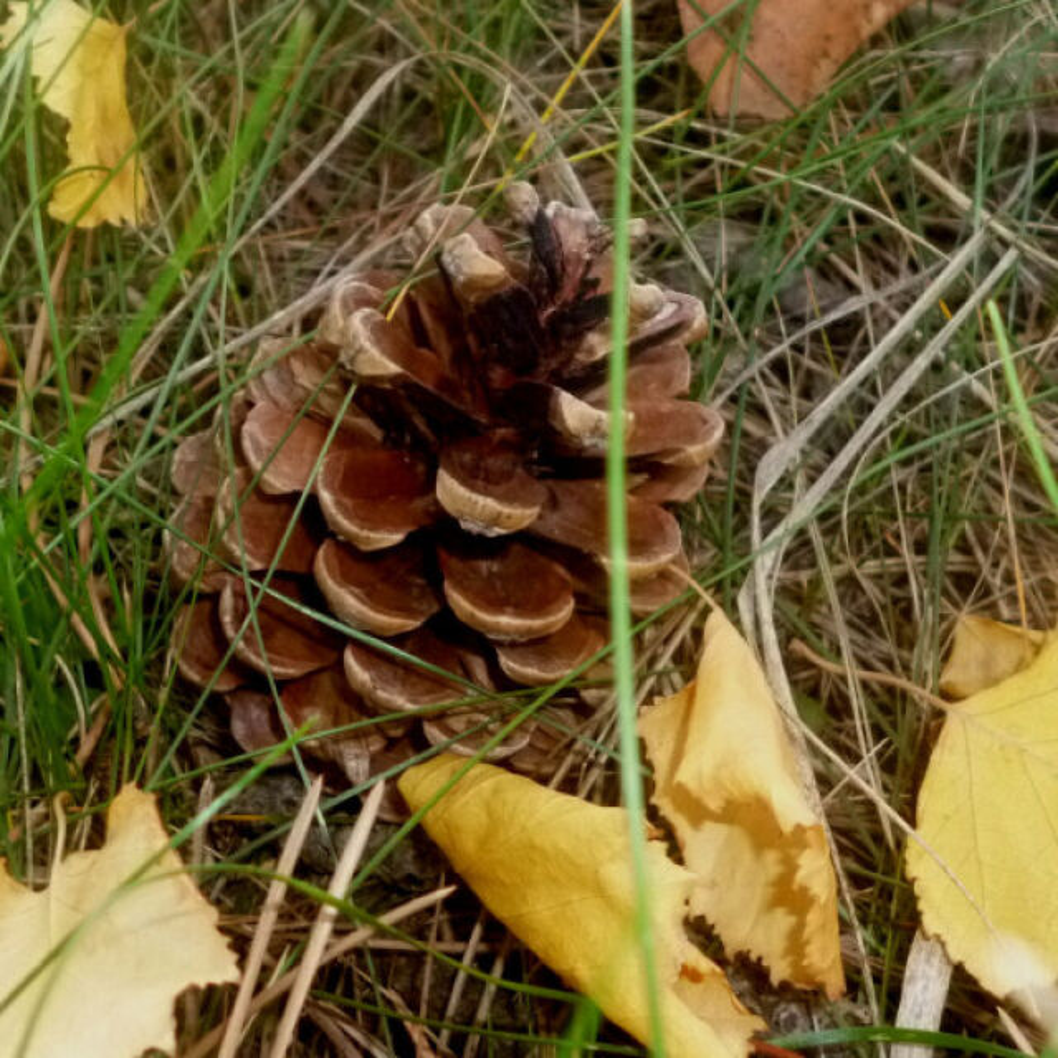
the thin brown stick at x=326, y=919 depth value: 184 millimeters
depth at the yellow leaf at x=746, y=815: 198 millimeters
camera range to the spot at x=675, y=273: 253 millimeters
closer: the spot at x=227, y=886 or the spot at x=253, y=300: the spot at x=227, y=886
